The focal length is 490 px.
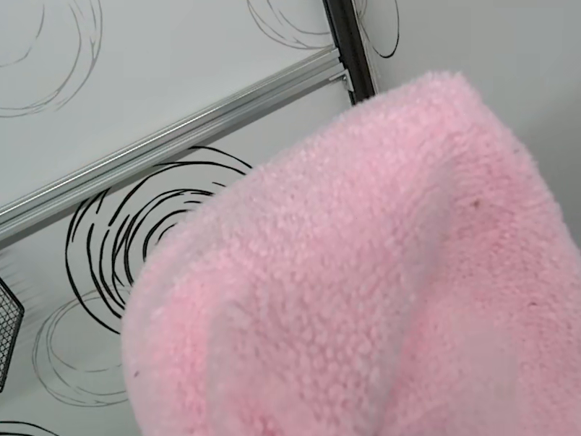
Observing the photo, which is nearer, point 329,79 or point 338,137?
point 338,137

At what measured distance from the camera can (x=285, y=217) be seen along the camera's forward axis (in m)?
0.10

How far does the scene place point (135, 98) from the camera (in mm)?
629

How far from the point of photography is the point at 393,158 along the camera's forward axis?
0.10m

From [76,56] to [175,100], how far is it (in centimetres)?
12.1

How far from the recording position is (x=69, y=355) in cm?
74.1

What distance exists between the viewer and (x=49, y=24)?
57.7 cm

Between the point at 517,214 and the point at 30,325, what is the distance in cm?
74.8

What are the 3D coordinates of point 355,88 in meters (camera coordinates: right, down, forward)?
(0.094, -0.169, 0.682)

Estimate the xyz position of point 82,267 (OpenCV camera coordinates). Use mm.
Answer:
(-290, 66, 699)

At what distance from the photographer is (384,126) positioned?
0.353ft

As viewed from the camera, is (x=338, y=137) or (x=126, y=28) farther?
(x=126, y=28)

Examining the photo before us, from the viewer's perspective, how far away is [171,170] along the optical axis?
68.1cm

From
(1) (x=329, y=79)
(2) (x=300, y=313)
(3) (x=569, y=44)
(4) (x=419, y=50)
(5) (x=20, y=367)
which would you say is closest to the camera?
(2) (x=300, y=313)

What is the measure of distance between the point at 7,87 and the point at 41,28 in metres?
0.08

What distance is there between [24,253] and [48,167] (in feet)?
0.40

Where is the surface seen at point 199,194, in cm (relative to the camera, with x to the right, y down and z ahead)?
(-12.8, -3.1, 70.6)

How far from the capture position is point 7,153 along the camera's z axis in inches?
24.01

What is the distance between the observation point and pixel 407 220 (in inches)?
3.77

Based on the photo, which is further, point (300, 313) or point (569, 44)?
point (569, 44)

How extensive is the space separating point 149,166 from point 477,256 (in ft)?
1.91

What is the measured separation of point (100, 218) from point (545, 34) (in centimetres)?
56.8

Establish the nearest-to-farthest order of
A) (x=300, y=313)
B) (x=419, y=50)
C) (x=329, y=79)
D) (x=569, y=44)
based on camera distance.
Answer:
(x=300, y=313) → (x=569, y=44) → (x=419, y=50) → (x=329, y=79)
